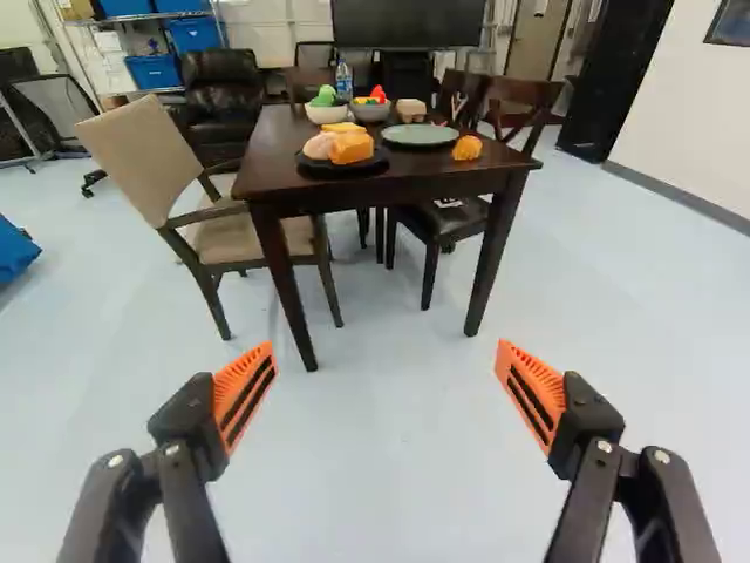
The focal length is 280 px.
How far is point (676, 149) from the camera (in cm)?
234.5
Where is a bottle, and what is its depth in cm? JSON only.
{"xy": [340, 81], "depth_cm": 112.3}
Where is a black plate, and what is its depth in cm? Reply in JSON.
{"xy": [313, 169], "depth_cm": 69.1}
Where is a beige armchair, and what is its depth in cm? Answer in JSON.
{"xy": [134, 140], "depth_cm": 80.6}
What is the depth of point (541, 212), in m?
2.170
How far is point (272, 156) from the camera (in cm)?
78.6
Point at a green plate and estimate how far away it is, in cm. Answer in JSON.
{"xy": [415, 134], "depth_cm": 95.3}
